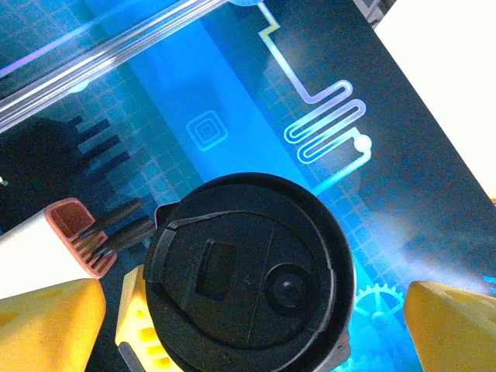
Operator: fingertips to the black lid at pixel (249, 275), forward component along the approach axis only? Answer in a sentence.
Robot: Moving straight along its axis, the tool tip reaches the level of the black lid at pixel (249, 275) after 0.015 m.
